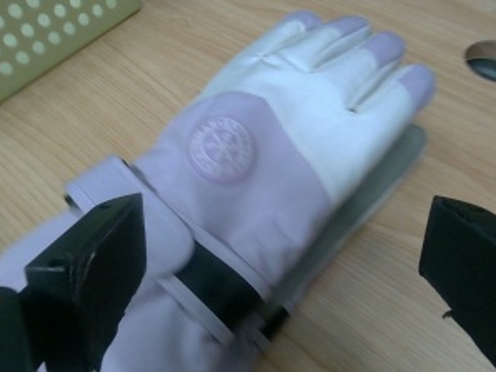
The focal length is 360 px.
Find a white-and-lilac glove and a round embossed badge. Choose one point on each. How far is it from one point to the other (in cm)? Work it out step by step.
White-and-lilac glove: pixel (262, 157), depth ≈ 15.8 cm
Round embossed badge: pixel (222, 149), depth ≈ 15.4 cm
Offset in the image plane ≈ 1.7 cm
Depth offset = 15.8 − 15.4 = 0.4 cm
Total distance = √(offset in the image plane² + depth offset²) = √(1.7² + 0.4²) = 1.7 cm
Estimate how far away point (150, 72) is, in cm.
29.6
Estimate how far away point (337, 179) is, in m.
0.154
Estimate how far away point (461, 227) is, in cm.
8.0
